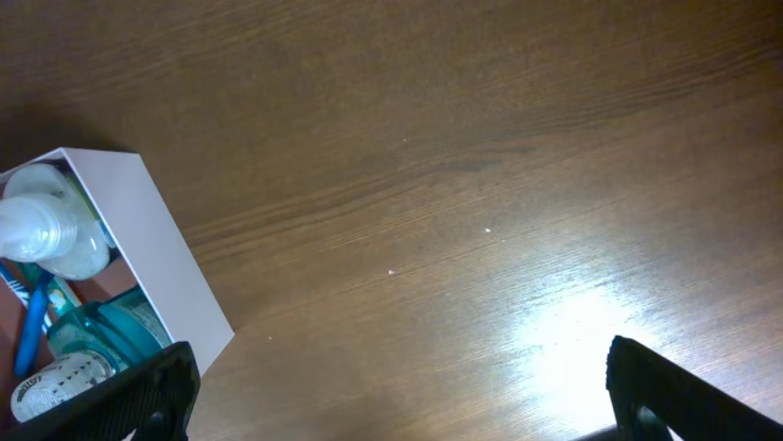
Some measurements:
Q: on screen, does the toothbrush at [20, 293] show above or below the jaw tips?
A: above
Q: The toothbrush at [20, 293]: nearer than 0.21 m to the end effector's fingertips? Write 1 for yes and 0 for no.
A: 0
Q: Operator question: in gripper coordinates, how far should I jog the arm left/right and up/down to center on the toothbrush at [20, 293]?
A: left: 0.328 m, down: 0.133 m
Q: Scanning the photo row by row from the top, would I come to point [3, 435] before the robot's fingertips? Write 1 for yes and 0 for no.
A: 0
